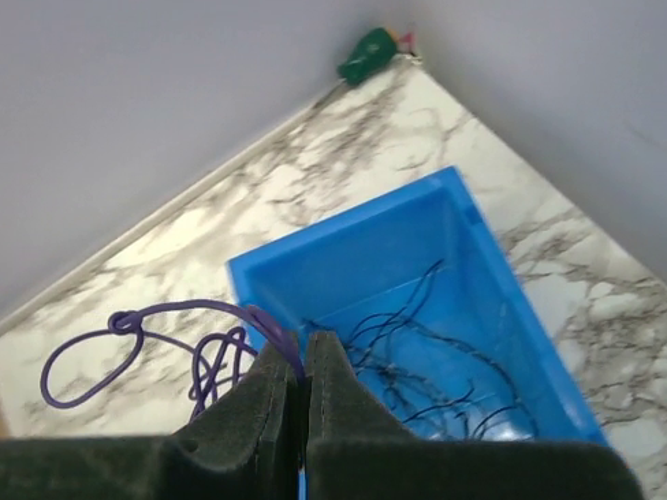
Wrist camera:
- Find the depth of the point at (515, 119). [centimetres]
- 46.9 cm
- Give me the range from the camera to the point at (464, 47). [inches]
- 18.6 in
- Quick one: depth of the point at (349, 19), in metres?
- 0.488 m
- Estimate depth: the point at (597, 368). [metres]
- 0.361 m
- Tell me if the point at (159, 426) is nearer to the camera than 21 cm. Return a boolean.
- false
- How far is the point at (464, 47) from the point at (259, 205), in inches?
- 8.9 in
